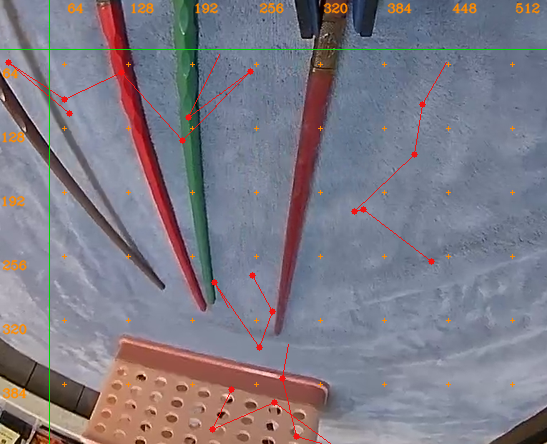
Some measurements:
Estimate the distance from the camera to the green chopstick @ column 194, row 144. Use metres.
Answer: about 0.183 m
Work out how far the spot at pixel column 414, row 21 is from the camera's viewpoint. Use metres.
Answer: about 0.124 m
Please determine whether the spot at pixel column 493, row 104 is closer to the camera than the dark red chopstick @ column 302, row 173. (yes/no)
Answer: yes
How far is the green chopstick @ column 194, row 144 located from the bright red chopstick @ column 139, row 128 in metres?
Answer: about 0.026 m
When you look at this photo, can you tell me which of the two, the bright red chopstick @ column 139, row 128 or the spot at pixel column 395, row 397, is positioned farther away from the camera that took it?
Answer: the spot at pixel column 395, row 397
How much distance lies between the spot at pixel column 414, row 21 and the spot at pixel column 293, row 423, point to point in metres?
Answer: about 0.298 m
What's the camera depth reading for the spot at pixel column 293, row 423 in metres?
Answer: about 0.319 m
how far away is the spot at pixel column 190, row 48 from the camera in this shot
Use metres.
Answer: about 0.149 m
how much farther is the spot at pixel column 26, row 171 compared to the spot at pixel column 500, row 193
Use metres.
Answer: about 0.071 m
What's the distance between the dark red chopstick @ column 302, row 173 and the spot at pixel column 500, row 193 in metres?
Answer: about 0.084 m
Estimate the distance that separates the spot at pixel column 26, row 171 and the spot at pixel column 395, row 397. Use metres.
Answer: about 0.320 m
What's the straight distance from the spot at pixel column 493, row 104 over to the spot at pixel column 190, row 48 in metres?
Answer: about 0.112 m
